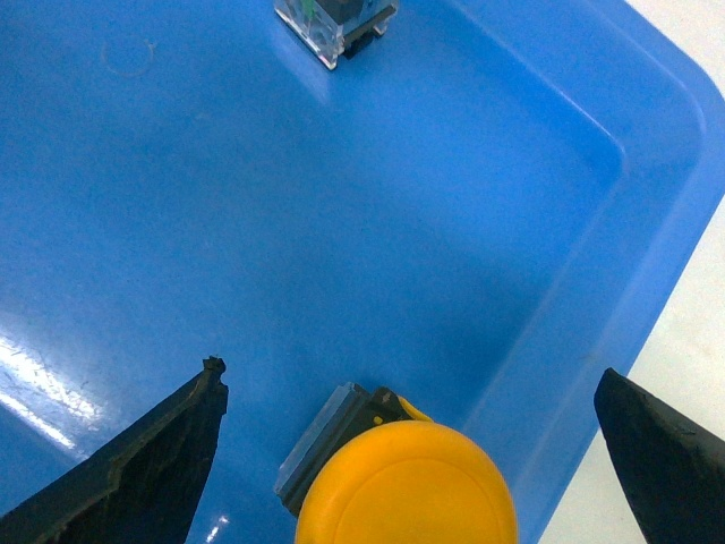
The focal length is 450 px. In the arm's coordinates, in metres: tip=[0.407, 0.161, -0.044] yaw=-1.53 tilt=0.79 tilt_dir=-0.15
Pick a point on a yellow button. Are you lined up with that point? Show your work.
Yellow button: pixel (411, 482)
Spot straight below the gripper: (384, 385)
Offset right in the image ≈ -0.006 m (as if seen from straight overhead; perspective puts the point's pixel right of the landing spot)
Offset up in the image ≈ -0.017 m
Image right, in the arm's axes = (cos(yaw), sin(yaw)) = (cos(-1.53), sin(-1.53)) = (0.041, -0.999)
Image up, in the arm's axes = (-sin(yaw), cos(yaw)) = (0.999, 0.041)
Move = offset right * image right + offset up * image up = -0.006 * (0.041, -0.999) + (-0.017) * (0.999, 0.041) = (-0.017, 0.005) m
Target = tip + move = (0.407, 0.161) + (-0.017, 0.005) = (0.390, 0.166) m
Distance to move = sqrt((-0.017)^2 + 0.005^2) = 0.018 m
Lined up (within 0.02 m)? 0.018 < 0.02, so yes
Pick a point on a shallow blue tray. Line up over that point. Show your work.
Shallow blue tray: pixel (457, 220)
Spot straight below the gripper: (384, 385)
Offset right in the image ≈ 0.033 m
Offset up in the image ≈ 0.061 m
Image right, in the arm's axes = (cos(yaw), sin(yaw)) = (cos(-1.53), sin(-1.53)) = (0.041, -0.999)
Image up, in the arm's axes = (-sin(yaw), cos(yaw)) = (0.999, 0.041)
Move = offset right * image right + offset up * image up = 0.033 * (0.041, -0.999) + 0.061 * (0.999, 0.041) = (0.062, -0.030) m
Target = tip + move = (0.407, 0.161) + (0.062, -0.030) = (0.469, 0.131) m
Distance to move = sqrt(0.062^2 + (-0.030)^2) = 0.069 m
Lined up already (within 0.02 m)? 0.069 >= 0.02, so no
